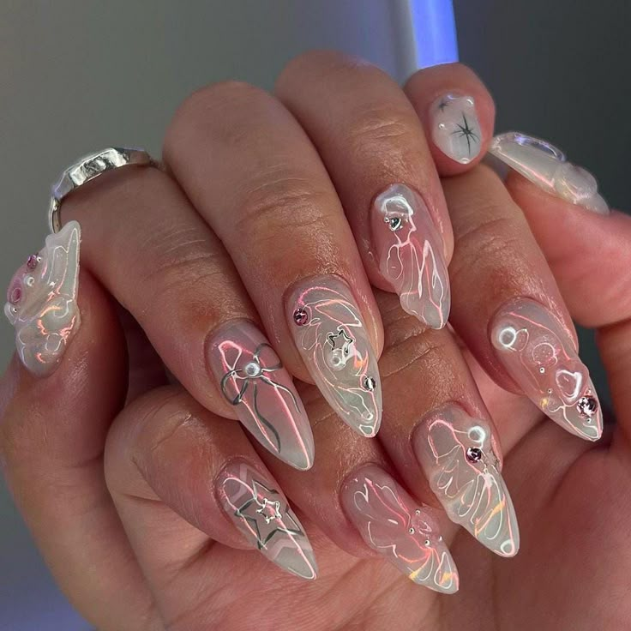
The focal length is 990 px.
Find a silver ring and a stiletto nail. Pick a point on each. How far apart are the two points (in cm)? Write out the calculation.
Silver ring: at (89, 174), depth ≈ 15.5 cm
Stiletto nail: at (337, 350), depth ≈ 13.2 cm
Difference in the image plane ≈ 4.7 cm
Depth difference = 15.5 - 13.2 = 2.3 cm
Total distance = √(difference in the image plane² + depth difference²) = √(4.7² + 2.3²) = 5.2 cm
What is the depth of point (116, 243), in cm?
14.6
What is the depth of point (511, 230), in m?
0.147
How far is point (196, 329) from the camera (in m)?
0.135
